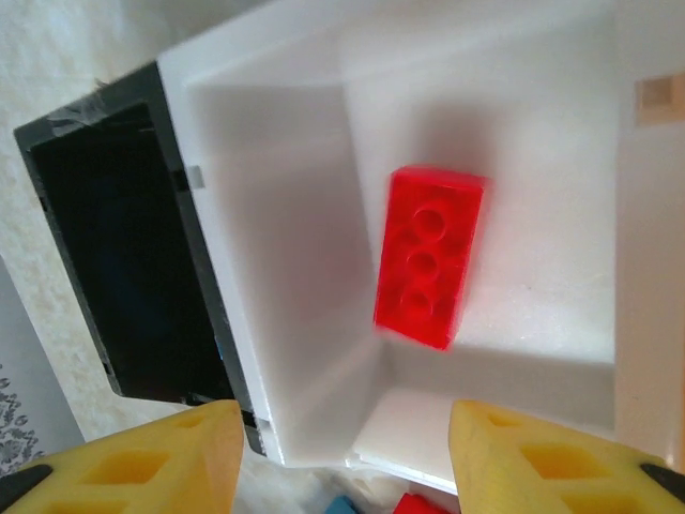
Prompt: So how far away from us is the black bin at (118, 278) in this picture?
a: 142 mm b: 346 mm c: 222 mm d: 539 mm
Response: c

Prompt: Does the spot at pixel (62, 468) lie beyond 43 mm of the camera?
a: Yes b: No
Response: a

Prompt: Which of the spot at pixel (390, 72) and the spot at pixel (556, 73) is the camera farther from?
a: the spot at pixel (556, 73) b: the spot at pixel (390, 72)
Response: b

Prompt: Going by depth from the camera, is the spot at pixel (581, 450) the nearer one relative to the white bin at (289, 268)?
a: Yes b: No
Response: a

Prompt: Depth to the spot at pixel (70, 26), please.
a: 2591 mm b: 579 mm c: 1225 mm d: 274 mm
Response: d

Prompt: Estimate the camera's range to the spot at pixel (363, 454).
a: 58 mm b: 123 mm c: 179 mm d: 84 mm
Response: c

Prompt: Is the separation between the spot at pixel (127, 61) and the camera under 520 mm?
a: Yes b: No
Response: a

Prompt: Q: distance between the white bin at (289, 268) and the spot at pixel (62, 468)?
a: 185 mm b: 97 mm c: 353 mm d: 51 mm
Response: b

